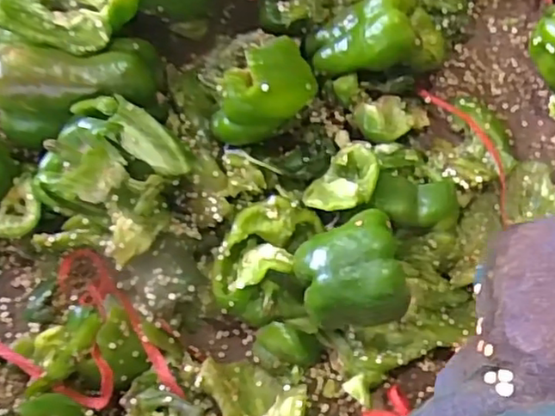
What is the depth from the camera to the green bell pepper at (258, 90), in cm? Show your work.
Edge pixels: (213, 134), (302, 55)
Physical size across the view ≈ 8.6 cm
Size in the image = √((302 - 213)² + (134 - 55)²) = 119 px
Focal length ≈ 660 px
Distance = focal length · physical size / size in the image = 660 · 8.6 / 119 = 47.7 cm
